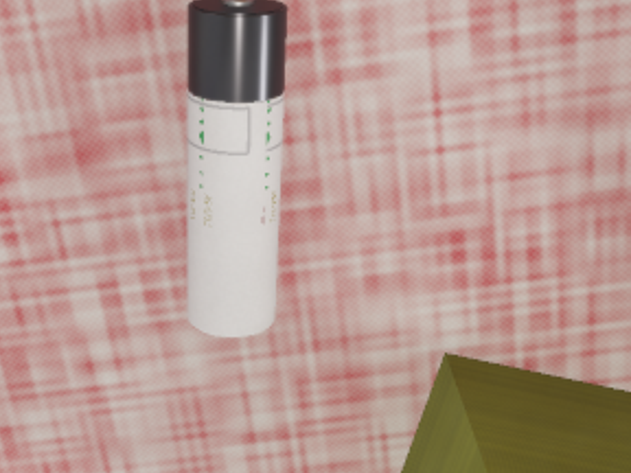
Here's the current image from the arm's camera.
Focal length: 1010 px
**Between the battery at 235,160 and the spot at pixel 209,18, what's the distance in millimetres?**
about 27mm

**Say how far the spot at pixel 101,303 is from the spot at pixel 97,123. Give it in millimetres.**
about 41mm

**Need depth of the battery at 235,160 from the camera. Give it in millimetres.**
about 187mm

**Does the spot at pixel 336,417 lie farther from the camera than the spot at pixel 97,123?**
yes

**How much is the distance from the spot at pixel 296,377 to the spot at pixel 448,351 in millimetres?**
about 34mm

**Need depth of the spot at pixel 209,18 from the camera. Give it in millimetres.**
about 177mm

